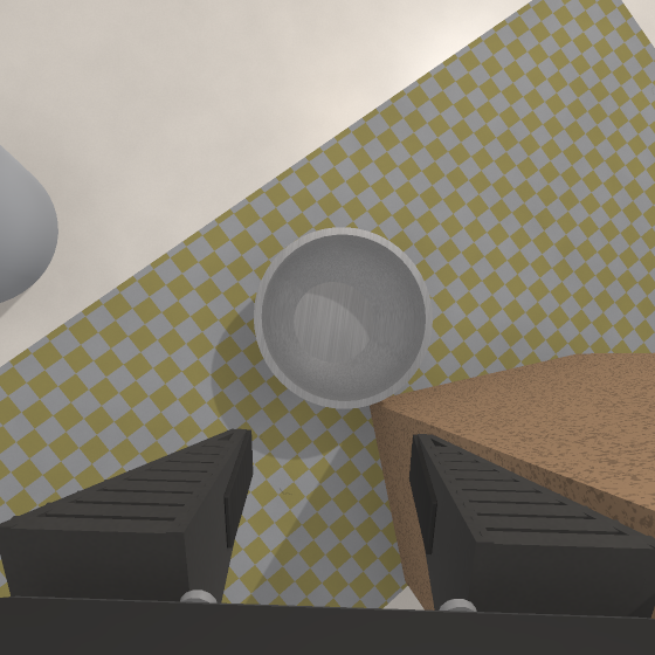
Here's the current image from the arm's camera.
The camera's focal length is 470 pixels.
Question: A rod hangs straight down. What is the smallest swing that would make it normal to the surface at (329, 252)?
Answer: 61°

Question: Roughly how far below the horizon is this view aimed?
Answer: 80°

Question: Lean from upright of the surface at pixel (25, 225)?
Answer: 2°

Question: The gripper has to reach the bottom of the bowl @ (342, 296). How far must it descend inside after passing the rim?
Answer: 32 millimeters

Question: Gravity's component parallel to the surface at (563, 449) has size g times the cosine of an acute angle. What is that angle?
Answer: 0°

